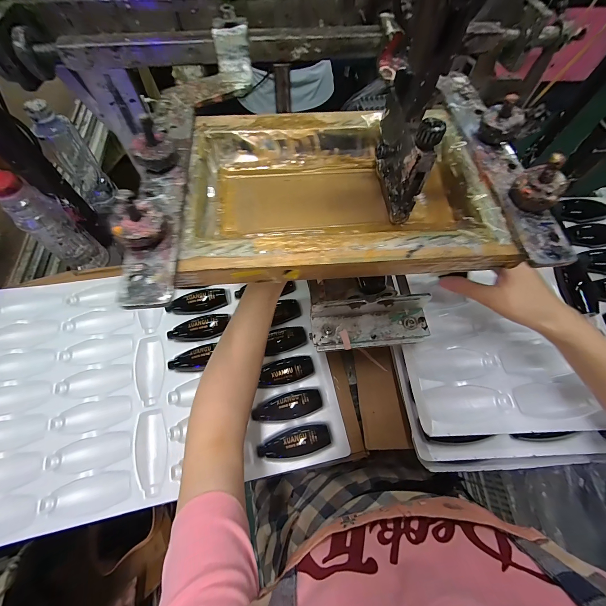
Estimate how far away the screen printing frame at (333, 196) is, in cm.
23.3
